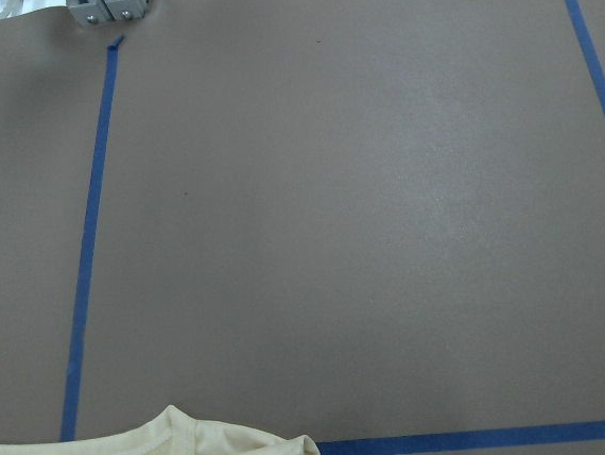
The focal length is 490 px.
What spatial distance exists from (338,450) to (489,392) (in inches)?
3.88

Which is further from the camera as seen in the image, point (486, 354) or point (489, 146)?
point (489, 146)

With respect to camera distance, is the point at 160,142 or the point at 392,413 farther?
the point at 160,142

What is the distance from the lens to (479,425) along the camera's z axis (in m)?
0.289

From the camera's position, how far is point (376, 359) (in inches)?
12.27

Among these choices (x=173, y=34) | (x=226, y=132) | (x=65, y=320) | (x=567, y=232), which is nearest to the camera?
(x=567, y=232)

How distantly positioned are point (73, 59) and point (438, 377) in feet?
1.352

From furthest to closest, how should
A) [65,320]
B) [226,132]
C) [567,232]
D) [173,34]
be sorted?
1. [173,34]
2. [226,132]
3. [65,320]
4. [567,232]

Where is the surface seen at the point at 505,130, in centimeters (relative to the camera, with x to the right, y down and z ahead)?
(15.3, -7.3, 36.7)

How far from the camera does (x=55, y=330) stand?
349mm

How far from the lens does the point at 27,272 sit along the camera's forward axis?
371 millimetres

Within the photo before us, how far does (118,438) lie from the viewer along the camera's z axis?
12.18 inches

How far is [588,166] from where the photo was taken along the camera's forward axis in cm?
34.7

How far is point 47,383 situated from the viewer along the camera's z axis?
334 mm

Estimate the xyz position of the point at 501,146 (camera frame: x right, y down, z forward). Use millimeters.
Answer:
(148, -61, 362)

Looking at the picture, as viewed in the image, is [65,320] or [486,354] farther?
[65,320]

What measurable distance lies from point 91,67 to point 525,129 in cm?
37.3

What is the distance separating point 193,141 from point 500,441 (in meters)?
0.305

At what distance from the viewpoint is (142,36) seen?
45.4 cm

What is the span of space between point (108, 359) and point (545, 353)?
0.931 feet

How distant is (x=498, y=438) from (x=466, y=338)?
60 millimetres

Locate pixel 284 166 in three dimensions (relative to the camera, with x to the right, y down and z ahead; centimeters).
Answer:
(-1.3, -4.7, 37.9)

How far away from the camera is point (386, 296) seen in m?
0.327
